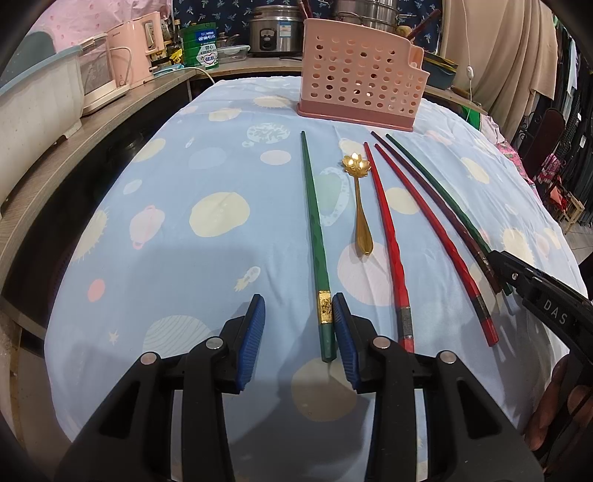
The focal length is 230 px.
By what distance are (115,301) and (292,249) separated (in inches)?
5.14

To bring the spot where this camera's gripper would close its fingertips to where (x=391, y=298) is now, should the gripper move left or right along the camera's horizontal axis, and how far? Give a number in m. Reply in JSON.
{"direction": "right", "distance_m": 0.059}

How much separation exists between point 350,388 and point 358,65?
331 millimetres

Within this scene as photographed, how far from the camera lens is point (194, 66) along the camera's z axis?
0.532 meters

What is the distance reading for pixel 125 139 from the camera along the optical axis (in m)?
0.416

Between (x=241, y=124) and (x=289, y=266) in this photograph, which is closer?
(x=289, y=266)

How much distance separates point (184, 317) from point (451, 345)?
163 mm

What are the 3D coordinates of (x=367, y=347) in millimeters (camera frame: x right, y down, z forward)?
(25, 39, 74)

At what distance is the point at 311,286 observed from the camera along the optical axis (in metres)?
0.133

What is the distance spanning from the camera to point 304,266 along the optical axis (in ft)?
0.462

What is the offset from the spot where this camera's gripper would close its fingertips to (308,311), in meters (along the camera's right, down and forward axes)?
(0.007, 0.005, -0.007)

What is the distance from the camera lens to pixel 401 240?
0.158 meters

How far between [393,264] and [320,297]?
5.6cm

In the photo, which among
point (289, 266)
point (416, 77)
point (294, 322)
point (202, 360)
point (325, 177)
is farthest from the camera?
point (416, 77)

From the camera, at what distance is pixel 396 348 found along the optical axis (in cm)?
6.9

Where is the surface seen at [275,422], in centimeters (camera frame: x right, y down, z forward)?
(-1.0, 8.8, 8.4)

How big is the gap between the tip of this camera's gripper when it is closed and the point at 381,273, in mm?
57

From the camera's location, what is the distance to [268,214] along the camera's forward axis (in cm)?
16.7

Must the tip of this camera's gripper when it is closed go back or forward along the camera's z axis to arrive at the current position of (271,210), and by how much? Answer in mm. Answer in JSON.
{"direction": "forward", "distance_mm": 38}

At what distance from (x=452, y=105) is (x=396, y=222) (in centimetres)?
93.2

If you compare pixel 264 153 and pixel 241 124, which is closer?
pixel 264 153

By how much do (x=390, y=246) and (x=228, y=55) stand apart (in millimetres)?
909

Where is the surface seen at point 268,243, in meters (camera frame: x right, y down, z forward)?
(-0.019, 0.002, 0.150)

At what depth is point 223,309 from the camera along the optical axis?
0.396ft

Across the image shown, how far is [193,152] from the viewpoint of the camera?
0.724 ft

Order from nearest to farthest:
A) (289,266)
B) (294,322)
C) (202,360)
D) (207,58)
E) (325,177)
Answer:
(202,360)
(294,322)
(289,266)
(325,177)
(207,58)

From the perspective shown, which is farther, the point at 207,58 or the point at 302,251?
the point at 207,58
